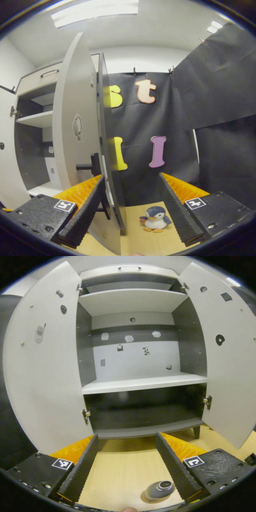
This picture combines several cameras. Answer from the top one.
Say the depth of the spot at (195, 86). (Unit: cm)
About 72.2 centimetres.
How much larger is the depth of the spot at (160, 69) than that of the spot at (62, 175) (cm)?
About 107.6 centimetres.
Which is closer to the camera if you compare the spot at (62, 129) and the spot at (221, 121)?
The spot at (62, 129).
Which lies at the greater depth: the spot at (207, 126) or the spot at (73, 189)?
The spot at (207, 126).
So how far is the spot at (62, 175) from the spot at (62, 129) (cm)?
About 6.3 centimetres.
